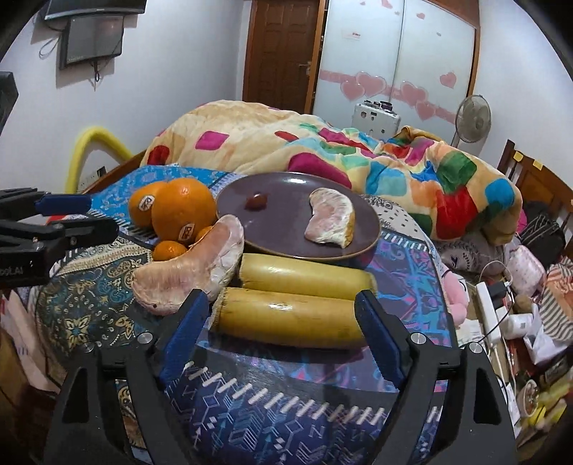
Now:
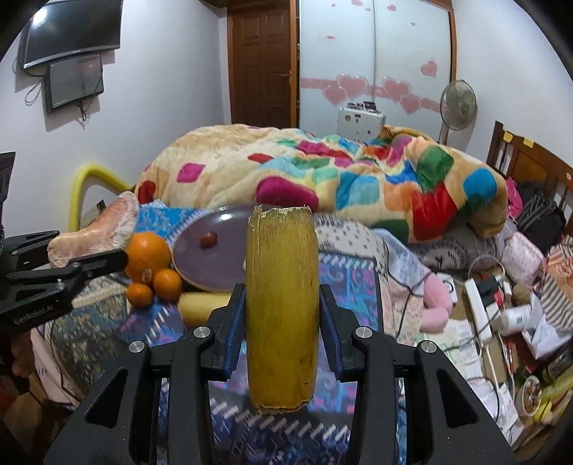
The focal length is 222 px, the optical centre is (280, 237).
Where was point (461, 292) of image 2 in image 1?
[472, 294]
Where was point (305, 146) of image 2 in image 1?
[326, 134]
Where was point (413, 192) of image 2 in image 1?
[437, 191]
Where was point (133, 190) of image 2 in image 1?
[141, 155]
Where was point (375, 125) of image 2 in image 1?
[390, 125]
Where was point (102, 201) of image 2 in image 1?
[103, 168]
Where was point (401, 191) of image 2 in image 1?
[426, 188]
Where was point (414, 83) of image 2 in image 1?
[431, 91]
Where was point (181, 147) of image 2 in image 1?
[200, 115]
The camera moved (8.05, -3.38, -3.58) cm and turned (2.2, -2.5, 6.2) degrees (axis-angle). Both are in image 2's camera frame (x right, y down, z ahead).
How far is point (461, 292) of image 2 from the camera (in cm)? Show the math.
Match in image 1: (472, 294)
Lens distortion: too large to triangulate
Depth: about 44.1 cm
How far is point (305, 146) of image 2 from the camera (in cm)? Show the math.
Match in image 1: (326, 134)
Lens distortion: too large to triangulate
Depth: about 91.8 cm
